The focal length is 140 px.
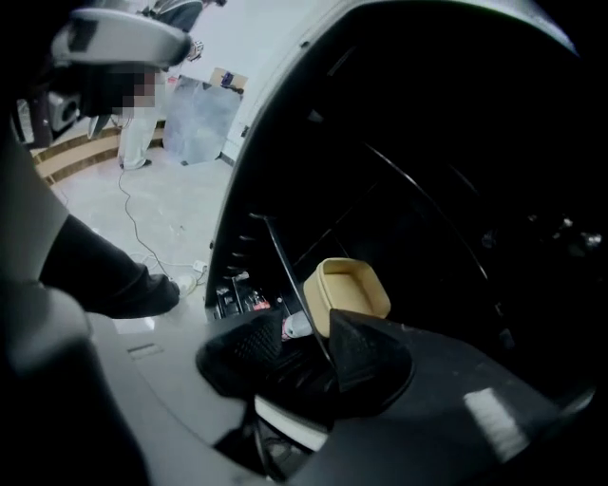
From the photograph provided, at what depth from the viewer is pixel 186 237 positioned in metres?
0.740

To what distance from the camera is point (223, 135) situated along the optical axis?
1255 mm

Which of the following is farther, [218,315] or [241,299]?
[218,315]

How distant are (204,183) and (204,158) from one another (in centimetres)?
44.5

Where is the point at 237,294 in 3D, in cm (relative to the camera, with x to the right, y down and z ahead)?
(-21.5, 17.7, 41.9)

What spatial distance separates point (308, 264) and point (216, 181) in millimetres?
1292

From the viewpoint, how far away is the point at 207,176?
3.867 ft

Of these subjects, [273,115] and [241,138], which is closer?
[273,115]

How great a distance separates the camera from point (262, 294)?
52.9 centimetres

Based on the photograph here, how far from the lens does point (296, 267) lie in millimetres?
541

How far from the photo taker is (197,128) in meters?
0.917

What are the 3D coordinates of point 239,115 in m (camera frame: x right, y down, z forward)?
(-0.753, -1.440, 1.260)

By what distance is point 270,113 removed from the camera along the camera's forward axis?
13.7 centimetres

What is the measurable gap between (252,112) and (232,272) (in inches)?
71.19

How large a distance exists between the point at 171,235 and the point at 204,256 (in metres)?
0.254

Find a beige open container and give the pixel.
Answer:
(348, 289)

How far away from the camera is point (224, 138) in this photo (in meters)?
1.300
